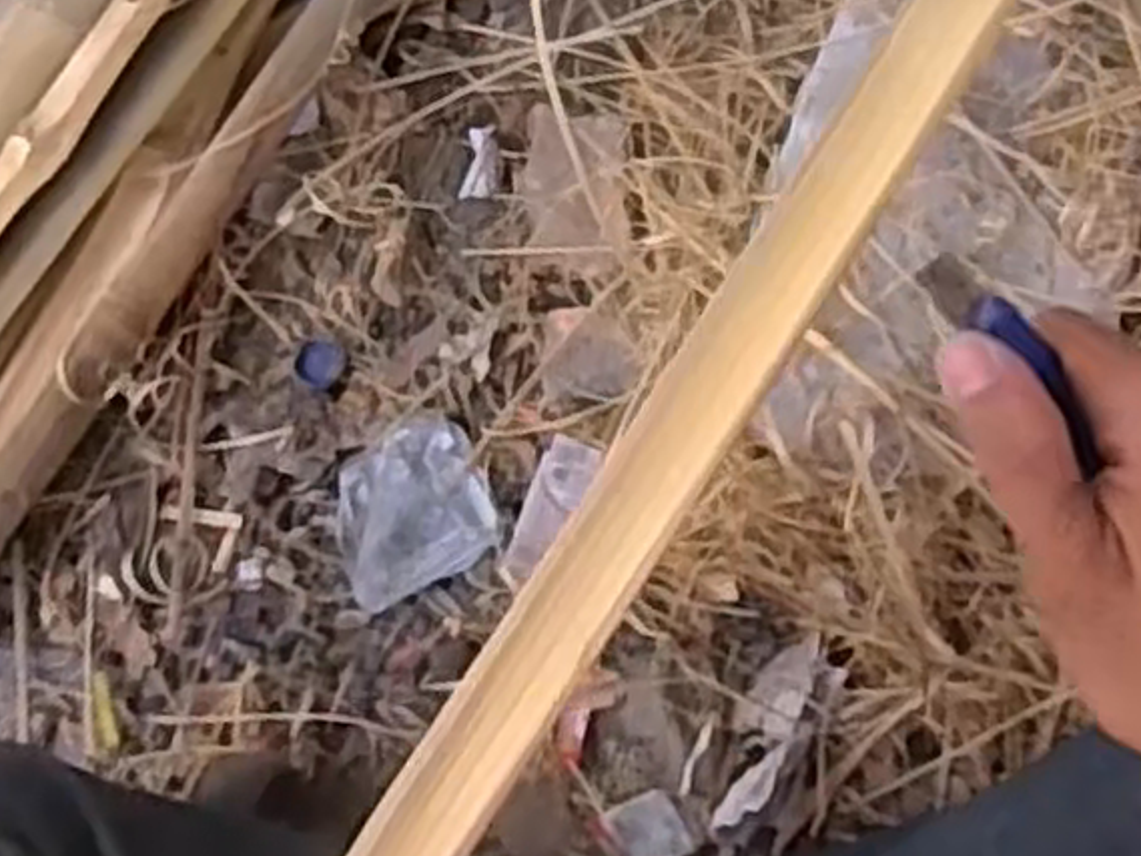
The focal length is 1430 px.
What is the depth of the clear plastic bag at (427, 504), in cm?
79.1
